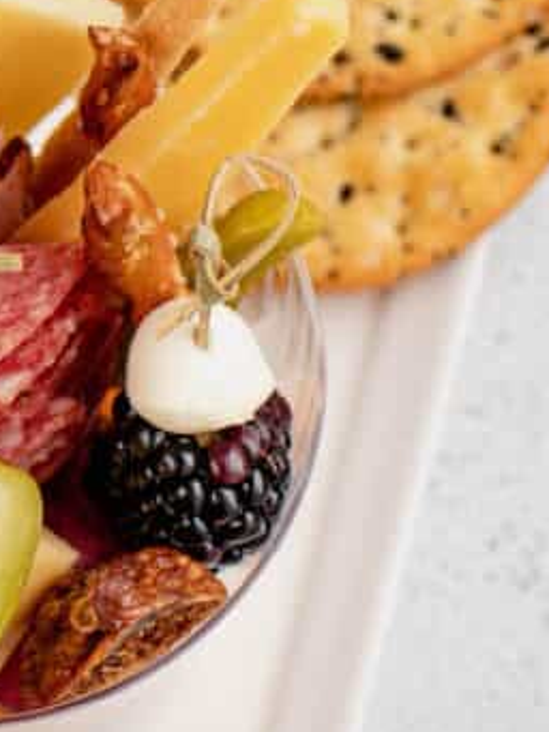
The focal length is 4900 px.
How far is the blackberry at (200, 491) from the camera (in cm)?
54.3
